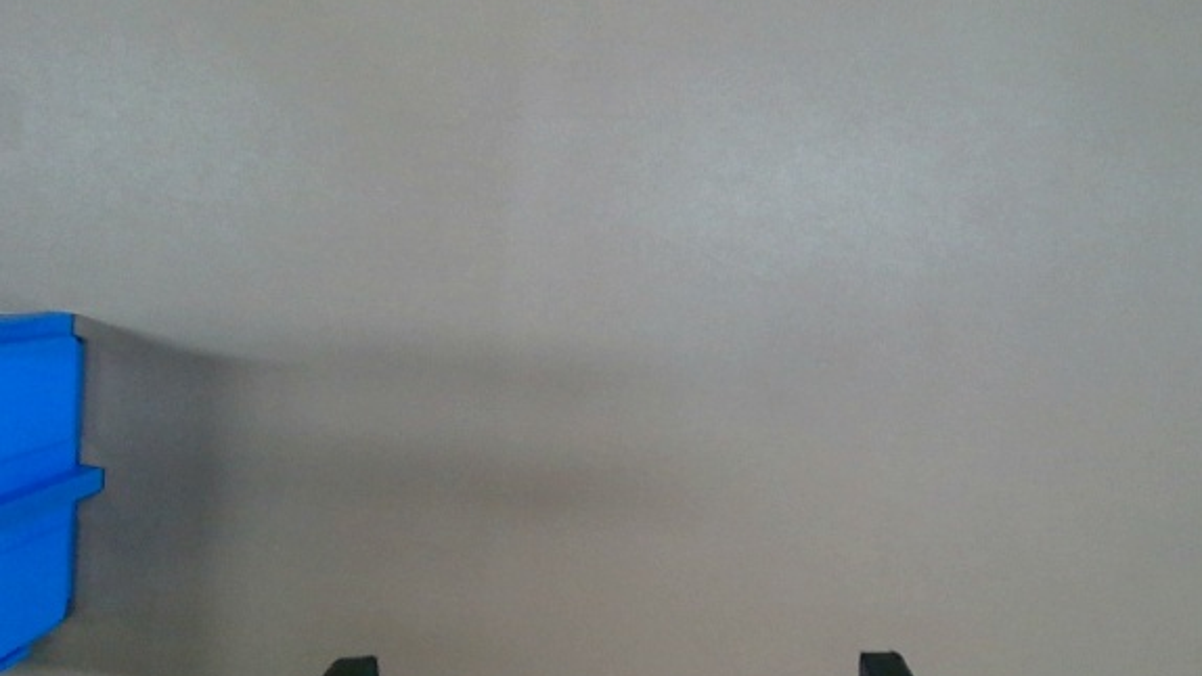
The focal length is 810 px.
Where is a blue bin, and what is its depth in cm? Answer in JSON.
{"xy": [45, 478], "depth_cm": 56.8}
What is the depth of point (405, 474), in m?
0.61
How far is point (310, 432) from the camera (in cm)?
60.9
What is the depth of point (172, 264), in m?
0.59
